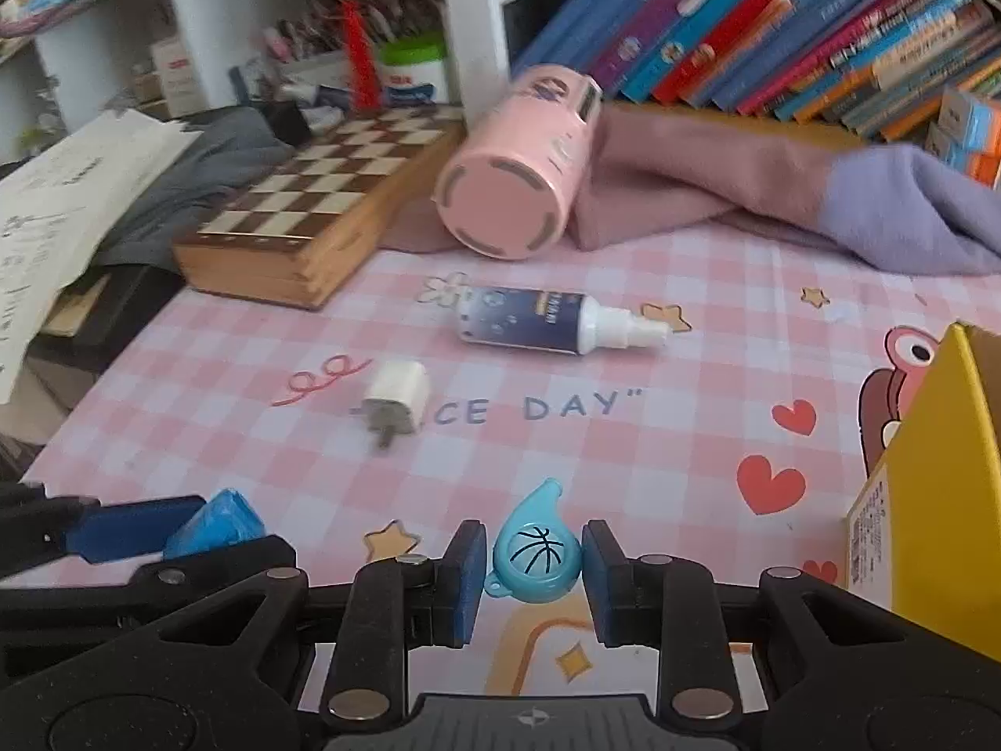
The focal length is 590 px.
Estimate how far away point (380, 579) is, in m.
0.09
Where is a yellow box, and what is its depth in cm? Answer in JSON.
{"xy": [990, 539], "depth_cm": 10.6}
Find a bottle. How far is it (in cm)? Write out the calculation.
Location: (516, 317)
Opposite edges: (458, 310), (669, 333)
Size in pixels = √((669 − 458)² + (333 − 310)²) = 212 px
Physical size ≈ 11.5 cm
Depth = focal length × physical size / size in pixels = 590 × 11.5 / 212 = 32.0 cm
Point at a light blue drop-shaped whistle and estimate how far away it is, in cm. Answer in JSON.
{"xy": [533, 550], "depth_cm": 13.3}
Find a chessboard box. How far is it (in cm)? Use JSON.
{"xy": [237, 254], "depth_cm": 36.2}
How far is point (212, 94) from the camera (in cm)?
60.1
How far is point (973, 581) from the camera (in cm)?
10.9
